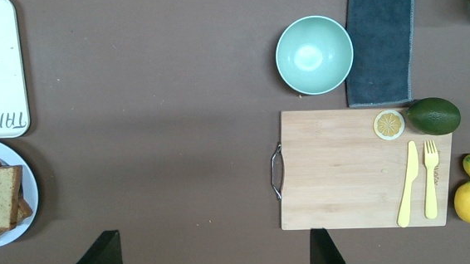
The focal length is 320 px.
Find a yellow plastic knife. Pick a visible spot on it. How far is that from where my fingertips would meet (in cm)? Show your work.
Where the fingertips would meet: pixel (216, 234), depth ~ 16.4 cm
Yellow plastic knife: pixel (412, 170), depth ~ 61.8 cm
Ahead = object depth - fingertip depth = 61.8 - 16.4 = 45.4 cm
Right of the fingertips ~ 34.9 cm
Down from the fingertips ~ 4.3 cm
Total distance = sqrt(ahead**2 + right**2 + down**2) = sqrt(45.4**2 + 34.9**2 + 4.3**2) = 57.4 cm
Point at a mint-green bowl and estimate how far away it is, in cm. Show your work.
Pixel: (314, 47)
Opposite edges: (314, 16), (314, 94)
Size in pixels = 94 - 16 = 78 px
Actual size ~ 13.4 cm
Distance = focal length * actual size / size in pixels = 320 * 13.4 / 78 = 55.0 cm
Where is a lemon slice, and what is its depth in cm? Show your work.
Pixel: (389, 124)
Opposite edges: (378, 114), (400, 135)
Size in pixels = sqrt((400 - 378)**2 + (135 - 114)**2) = 30 px
Actual size ~ 5.9 cm
Distance = focal length * actual size / size in pixels = 320 * 5.9 / 30 = 62.9 cm
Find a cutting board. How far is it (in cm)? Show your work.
Pixel: (344, 173)
Opposite edges: (284, 170), (448, 166)
Size in pixels = sqrt((448 - 284)**2 + (170 - 166)**2) = 164 px
Actual size ~ 32.1 cm
Distance = focal length * actual size / size in pixels = 320 * 32.1 / 164 = 62.6 cm
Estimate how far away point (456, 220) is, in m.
0.640
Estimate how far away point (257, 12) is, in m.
0.590
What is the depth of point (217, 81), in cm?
60.7
